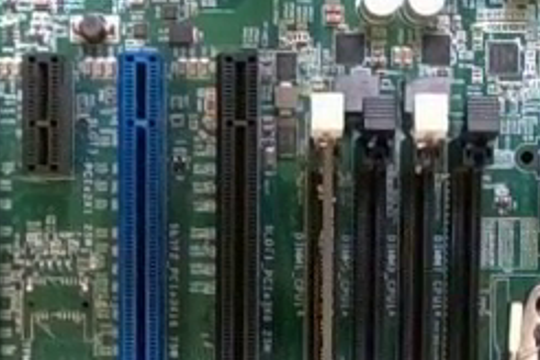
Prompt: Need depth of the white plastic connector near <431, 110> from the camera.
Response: Around 6.6 in.

